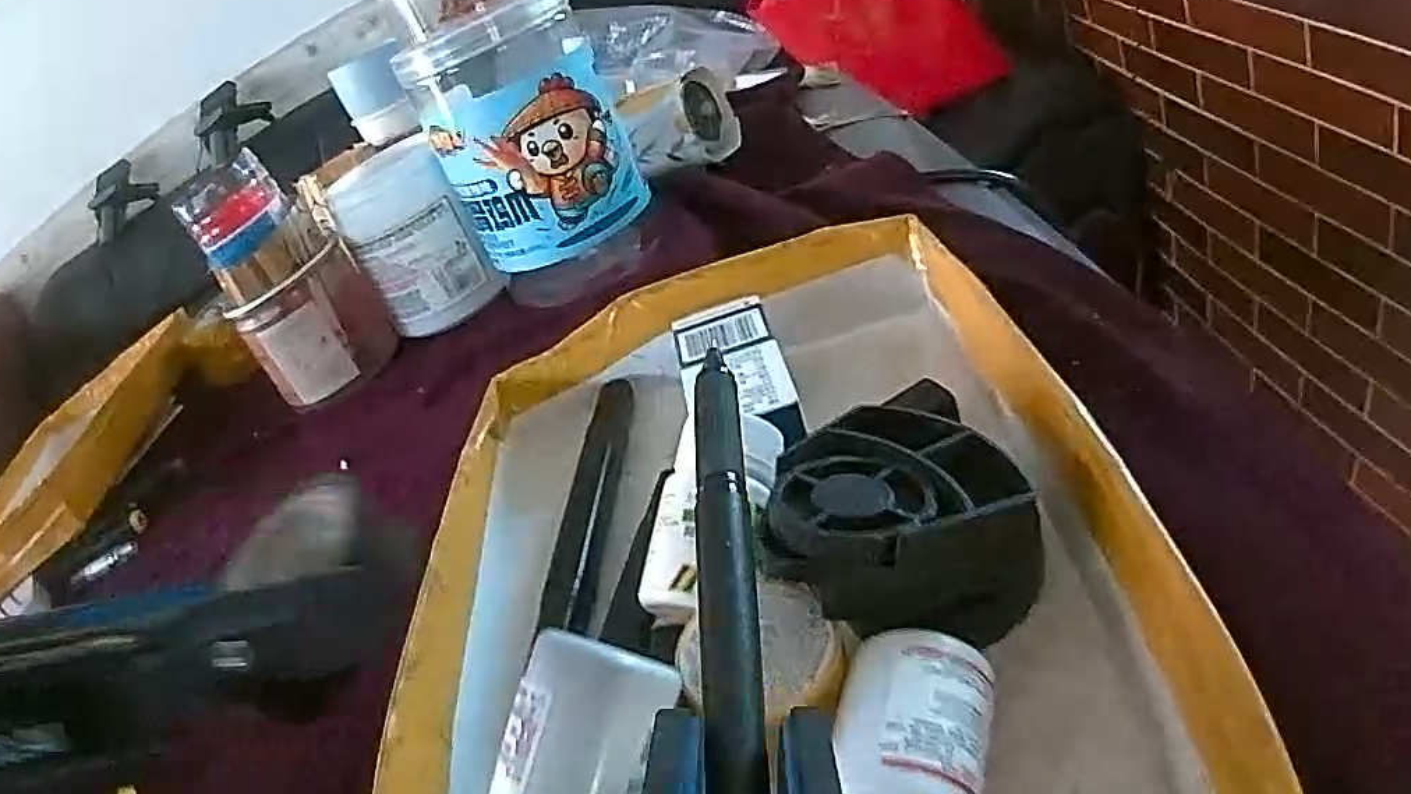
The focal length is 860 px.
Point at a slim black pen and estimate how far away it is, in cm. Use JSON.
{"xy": [729, 639], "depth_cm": 12.1}
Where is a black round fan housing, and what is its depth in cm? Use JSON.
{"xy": [908, 514], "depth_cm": 19.8}
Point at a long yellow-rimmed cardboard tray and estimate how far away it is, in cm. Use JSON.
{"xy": [1208, 639], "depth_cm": 14.4}
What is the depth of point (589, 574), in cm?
27.4
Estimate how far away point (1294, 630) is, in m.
0.18
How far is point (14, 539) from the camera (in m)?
0.42
